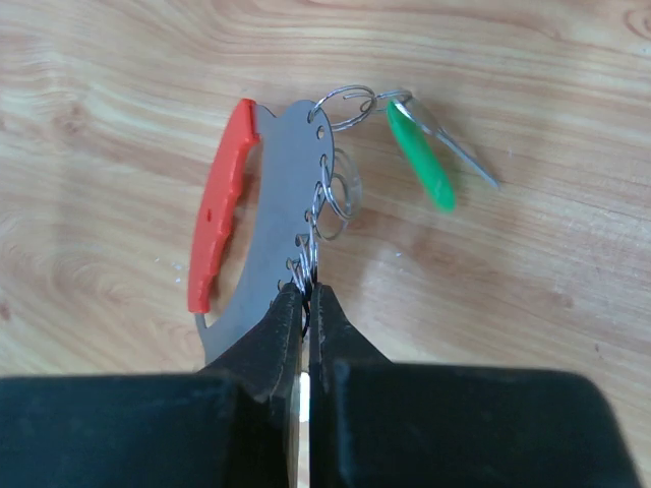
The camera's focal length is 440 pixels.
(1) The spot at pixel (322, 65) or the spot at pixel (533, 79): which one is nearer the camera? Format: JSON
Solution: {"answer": "spot at pixel (533, 79)"}
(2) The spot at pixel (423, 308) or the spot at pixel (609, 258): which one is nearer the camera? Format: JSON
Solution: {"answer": "spot at pixel (609, 258)"}
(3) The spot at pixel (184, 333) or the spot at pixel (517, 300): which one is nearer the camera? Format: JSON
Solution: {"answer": "spot at pixel (517, 300)"}
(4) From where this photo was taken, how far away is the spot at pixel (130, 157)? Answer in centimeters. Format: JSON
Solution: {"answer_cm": 24}
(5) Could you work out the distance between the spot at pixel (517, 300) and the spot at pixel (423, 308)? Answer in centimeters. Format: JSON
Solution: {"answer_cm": 4}
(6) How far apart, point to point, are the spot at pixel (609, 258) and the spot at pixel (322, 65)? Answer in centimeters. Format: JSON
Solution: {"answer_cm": 14}
